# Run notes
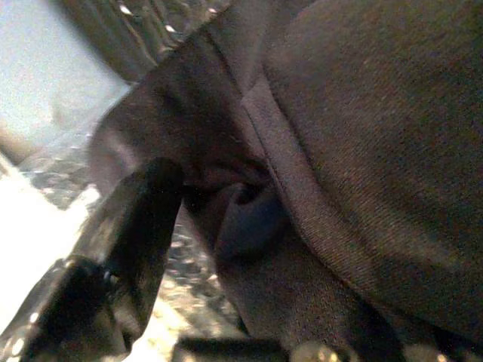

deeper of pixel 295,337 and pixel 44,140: Pixel 44,140
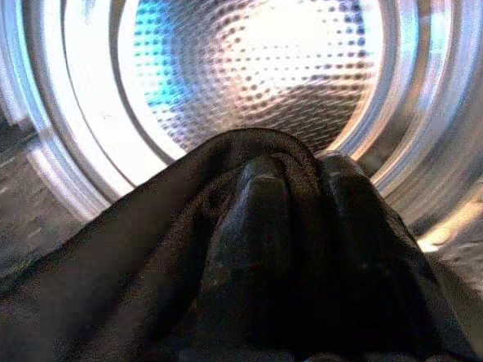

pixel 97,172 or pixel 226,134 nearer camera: Pixel 226,134
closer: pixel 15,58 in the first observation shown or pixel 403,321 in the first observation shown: Pixel 403,321 in the first observation shown
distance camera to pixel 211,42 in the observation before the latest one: 104 millimetres
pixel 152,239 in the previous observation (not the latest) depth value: 72 millimetres
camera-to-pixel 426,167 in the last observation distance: 387 millimetres
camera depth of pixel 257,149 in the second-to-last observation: 102 millimetres
